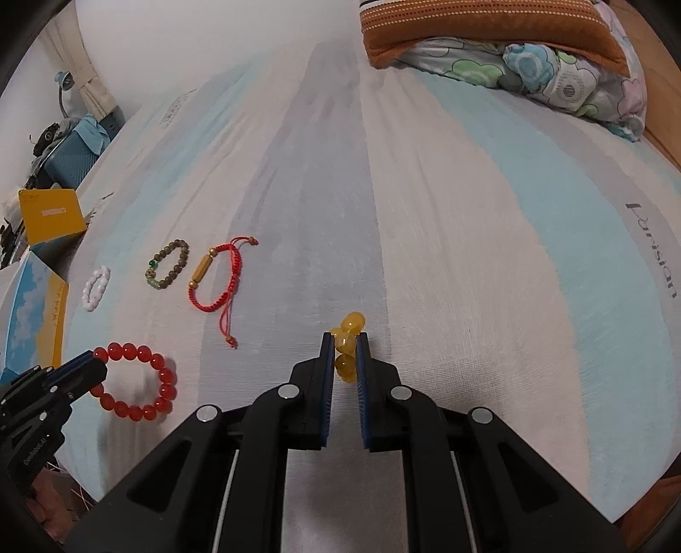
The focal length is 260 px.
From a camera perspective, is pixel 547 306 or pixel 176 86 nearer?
pixel 547 306

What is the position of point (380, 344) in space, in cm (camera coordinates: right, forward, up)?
(2.1, 16.1, -4.2)

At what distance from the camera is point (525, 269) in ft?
0.555

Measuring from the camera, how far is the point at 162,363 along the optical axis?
16.6cm

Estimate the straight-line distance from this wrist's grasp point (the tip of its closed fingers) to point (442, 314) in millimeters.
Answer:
72

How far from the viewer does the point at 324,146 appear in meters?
0.304

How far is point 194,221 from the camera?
0.863 ft

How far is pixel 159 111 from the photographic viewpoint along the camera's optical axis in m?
0.672

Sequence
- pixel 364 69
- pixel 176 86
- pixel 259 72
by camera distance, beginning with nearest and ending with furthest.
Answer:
1. pixel 364 69
2. pixel 259 72
3. pixel 176 86

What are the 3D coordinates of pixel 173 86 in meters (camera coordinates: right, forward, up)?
(-0.770, 0.730, 0.846)

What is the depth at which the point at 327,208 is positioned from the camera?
23.4 cm

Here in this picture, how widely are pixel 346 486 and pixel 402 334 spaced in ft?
0.338

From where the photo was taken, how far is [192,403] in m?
0.154

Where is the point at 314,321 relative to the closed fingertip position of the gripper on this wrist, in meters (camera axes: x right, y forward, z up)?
(-0.023, 0.047, 0.006)

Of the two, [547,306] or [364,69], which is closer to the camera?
[547,306]

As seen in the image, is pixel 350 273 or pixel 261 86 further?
pixel 261 86

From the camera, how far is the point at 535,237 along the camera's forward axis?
0.182 metres

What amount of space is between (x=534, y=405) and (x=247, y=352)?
19.7cm

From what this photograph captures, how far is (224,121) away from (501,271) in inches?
22.92

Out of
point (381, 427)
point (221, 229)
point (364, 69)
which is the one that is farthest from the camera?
point (364, 69)

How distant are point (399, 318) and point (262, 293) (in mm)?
104

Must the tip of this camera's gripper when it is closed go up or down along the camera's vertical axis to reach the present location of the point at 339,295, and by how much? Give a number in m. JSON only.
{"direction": "up", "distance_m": 0.023}

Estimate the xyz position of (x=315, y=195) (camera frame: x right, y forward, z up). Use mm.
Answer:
(-31, 248, 80)

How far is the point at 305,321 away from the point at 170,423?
14.1 cm

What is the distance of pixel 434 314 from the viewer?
0.542ft

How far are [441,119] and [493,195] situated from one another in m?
0.184

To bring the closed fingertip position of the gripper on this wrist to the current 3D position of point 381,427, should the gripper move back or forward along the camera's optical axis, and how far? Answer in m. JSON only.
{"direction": "back", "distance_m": 0.065}
